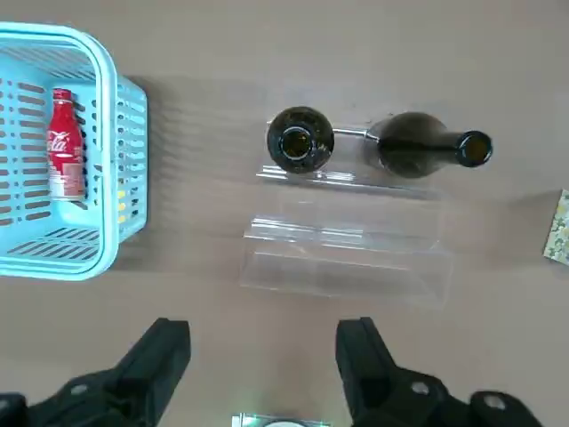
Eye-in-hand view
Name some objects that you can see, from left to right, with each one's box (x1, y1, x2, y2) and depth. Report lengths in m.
- light blue plastic basket: [0, 22, 148, 280]; 0.567 m
- red Coca-Cola bottle: [47, 88, 84, 200]; 0.563 m
- clear plastic box: [241, 130, 453, 305]; 0.610 m
- dark glass bottle: [267, 107, 334, 173]; 0.341 m
- dark glass bottle: [370, 112, 493, 179]; 0.367 m

